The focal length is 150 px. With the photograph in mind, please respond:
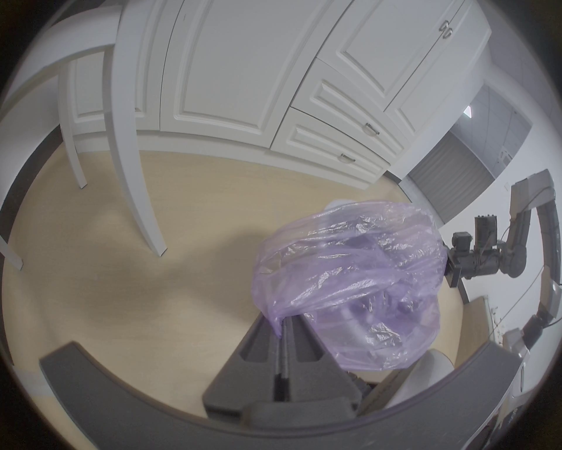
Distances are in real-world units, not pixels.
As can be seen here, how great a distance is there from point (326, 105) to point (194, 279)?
0.662 meters

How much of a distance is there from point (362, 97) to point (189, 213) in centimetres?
71.6

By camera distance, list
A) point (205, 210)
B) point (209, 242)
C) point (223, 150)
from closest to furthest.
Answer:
point (209, 242) < point (205, 210) < point (223, 150)

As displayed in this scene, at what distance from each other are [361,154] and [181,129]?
802 mm

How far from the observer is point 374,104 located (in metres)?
0.453

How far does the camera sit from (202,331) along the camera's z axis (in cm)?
22.9

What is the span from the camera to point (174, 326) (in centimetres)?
21.1

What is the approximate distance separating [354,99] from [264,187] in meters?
0.485

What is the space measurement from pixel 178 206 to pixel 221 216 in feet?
0.395

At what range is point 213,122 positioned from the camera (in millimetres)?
411

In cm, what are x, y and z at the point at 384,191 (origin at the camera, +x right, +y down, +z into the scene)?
(103.5, -34.1, 131.9)

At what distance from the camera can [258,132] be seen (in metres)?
0.491

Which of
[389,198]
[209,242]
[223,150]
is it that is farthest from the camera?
[389,198]

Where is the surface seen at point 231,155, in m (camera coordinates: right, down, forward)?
(-0.195, -0.276, 0.546)

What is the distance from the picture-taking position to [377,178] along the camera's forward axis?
90.3 centimetres

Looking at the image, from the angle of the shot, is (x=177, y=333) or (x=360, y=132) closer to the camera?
(x=177, y=333)

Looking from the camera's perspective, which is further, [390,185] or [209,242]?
[390,185]

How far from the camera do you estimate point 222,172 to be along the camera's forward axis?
49.9cm

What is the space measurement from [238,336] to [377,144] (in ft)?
3.079

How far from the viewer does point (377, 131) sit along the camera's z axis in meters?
0.563

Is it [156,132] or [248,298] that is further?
[156,132]

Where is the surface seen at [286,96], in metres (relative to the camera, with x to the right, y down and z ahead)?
(0.017, -0.415, 0.399)

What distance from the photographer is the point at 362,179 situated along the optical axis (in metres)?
0.886
